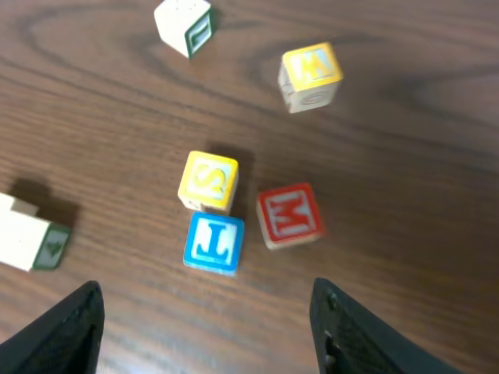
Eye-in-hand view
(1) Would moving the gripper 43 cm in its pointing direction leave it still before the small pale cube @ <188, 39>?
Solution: no
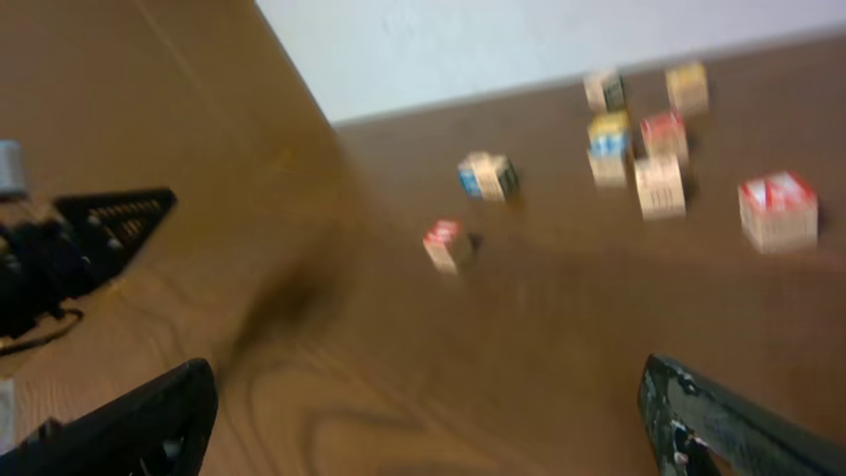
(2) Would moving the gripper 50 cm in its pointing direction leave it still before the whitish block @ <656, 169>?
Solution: no
